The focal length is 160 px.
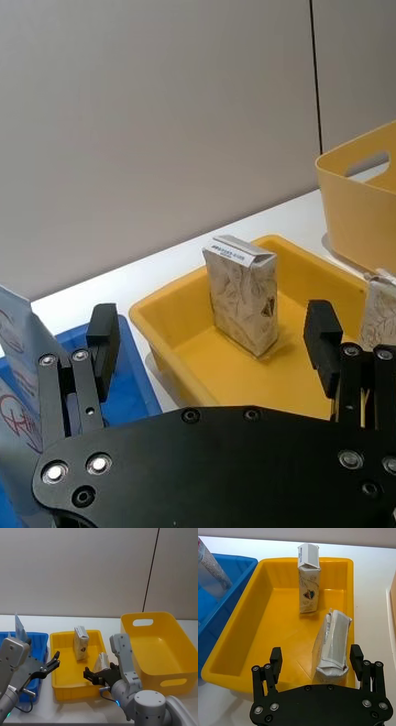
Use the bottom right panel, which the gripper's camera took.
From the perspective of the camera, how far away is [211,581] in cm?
30.0

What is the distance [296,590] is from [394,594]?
0.626 ft

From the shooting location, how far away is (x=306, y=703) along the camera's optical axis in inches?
4.16

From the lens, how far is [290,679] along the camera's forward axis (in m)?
0.25

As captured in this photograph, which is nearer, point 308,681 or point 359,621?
point 308,681

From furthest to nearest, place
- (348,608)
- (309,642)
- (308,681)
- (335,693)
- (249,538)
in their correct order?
1. (249,538)
2. (309,642)
3. (308,681)
4. (348,608)
5. (335,693)

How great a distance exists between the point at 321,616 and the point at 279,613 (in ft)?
0.27

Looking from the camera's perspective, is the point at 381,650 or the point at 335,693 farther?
the point at 381,650

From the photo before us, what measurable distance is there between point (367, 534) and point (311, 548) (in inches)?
10.03

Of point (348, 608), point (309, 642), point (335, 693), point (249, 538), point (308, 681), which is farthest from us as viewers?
point (249, 538)

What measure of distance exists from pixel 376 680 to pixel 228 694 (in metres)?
0.22

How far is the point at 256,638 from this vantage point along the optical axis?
29.6 cm

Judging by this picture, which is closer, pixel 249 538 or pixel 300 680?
pixel 300 680

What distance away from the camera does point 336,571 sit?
29.9cm

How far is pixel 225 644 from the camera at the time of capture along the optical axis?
225 mm

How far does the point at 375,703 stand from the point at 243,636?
21.6cm

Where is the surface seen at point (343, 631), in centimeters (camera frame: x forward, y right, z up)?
(14.8, 4.3, -0.4)

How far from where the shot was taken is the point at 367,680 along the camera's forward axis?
5.11 inches

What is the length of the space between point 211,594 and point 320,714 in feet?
1.03

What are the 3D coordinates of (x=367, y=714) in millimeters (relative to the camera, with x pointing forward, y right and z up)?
(94, 43, -53)

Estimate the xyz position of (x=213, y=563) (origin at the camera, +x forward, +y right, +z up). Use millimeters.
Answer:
(287, -142, 109)

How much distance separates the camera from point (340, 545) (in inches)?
17.11

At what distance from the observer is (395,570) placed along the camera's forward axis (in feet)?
1.15
